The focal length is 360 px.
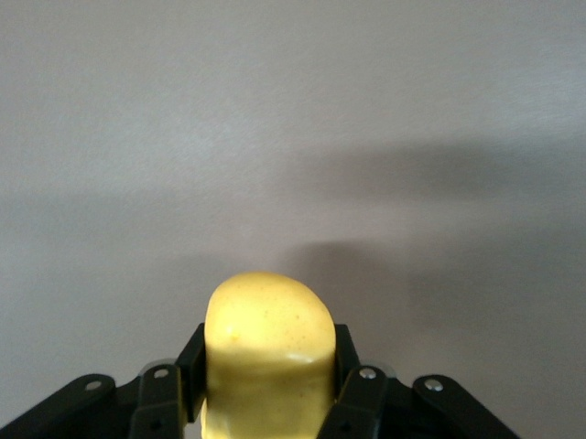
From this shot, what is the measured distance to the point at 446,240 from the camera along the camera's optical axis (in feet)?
0.688

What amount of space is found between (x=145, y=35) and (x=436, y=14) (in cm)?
16.8

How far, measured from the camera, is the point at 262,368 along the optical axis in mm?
127

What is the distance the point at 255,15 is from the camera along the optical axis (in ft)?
0.663

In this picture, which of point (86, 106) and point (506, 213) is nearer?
point (506, 213)

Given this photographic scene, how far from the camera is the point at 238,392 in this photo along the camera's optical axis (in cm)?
12.7

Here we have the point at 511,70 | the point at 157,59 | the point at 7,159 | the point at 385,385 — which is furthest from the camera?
the point at 7,159

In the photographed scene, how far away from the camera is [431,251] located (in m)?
0.212

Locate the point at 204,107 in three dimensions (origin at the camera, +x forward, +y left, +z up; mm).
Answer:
(215, 55, 71)

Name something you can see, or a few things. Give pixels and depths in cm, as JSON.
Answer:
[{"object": "potato", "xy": [267, 352], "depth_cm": 12.7}]

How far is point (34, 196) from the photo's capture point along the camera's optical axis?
0.241 m

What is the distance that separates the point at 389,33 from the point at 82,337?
28.5 centimetres

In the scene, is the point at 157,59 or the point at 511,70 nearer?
the point at 511,70

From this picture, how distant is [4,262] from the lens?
0.254 meters

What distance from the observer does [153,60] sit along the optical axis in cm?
21.4

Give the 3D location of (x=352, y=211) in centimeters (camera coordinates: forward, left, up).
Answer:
(21.4, -3.4, 0.7)

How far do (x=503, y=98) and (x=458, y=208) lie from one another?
2.54 inches

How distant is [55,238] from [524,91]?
307 mm
